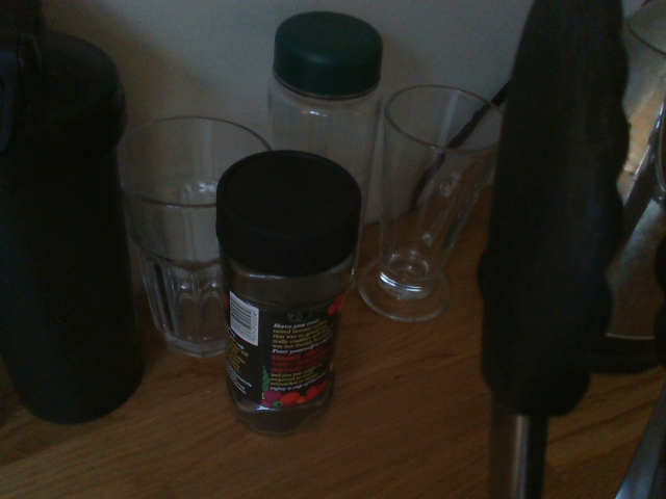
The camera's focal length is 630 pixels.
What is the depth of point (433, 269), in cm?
46.8
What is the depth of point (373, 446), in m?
0.397
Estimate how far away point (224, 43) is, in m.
0.373
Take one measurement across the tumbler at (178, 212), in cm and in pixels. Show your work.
Actual size: about 13.9 cm
Endpoints: (154, 322), (200, 117)
Apparent size = sqrt((200 - 154)^2 + (322 - 117)^2) = 210 px
